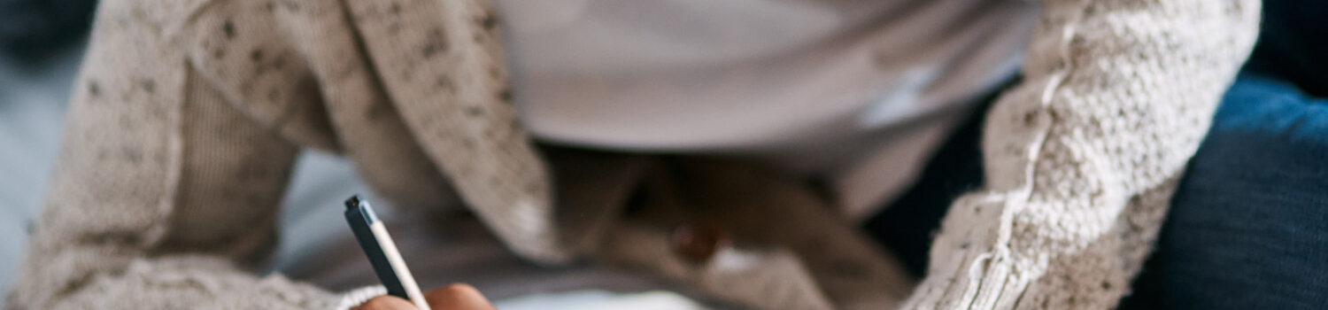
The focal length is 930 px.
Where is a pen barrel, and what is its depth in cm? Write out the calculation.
Pixel: (374, 251)
Edge pixels: (351, 209), (403, 298)
Apparent size = sqrt((403 - 351)^2 + (298 - 209)^2) = 103 px
Physical size: about 5.0 cm
Distance = focal length * physical size / apparent size = 930 * 5.0 / 103 = 45.1 cm
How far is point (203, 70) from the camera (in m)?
0.590
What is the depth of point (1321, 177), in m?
0.483
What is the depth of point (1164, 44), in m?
0.531
